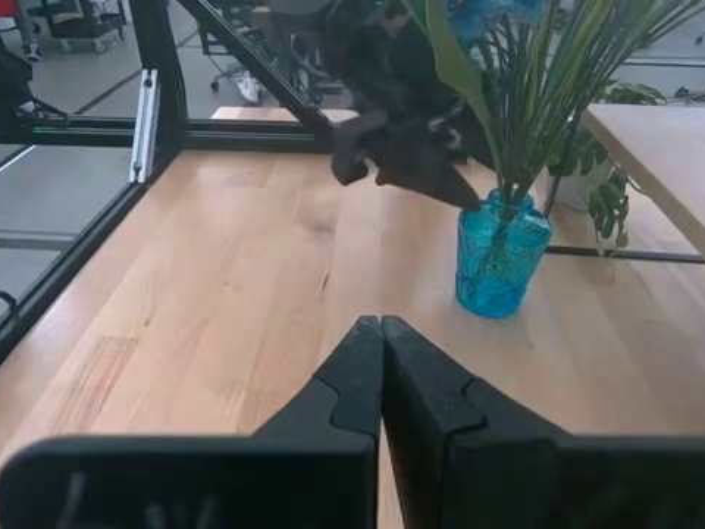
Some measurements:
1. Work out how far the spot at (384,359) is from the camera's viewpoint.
It's roughly 8.4 centimeters from the lens.
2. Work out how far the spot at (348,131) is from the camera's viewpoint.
It's roughly 33.7 centimeters from the lens.
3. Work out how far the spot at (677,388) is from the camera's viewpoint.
It's roughly 34.1 centimeters from the lens.
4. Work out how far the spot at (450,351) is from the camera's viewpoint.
It's roughly 36.3 centimeters from the lens.
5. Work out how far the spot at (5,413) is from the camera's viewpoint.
It's roughly 30.3 centimeters from the lens.
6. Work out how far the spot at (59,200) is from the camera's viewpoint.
It's roughly 211.0 centimeters from the lens.
